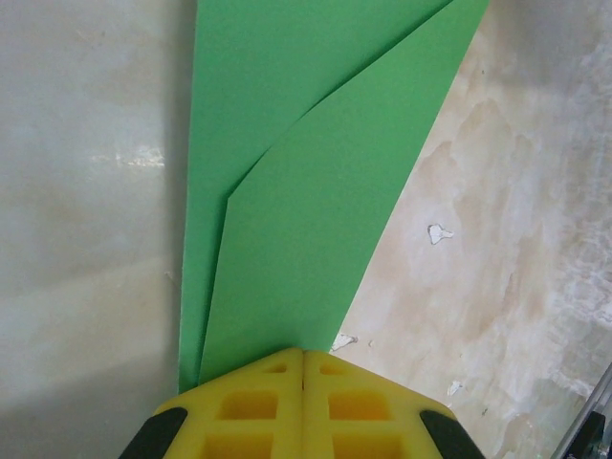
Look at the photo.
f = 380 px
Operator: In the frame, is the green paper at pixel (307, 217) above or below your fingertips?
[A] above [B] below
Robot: [A] above
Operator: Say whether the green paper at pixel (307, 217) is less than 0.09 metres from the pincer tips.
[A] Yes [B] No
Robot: [A] Yes
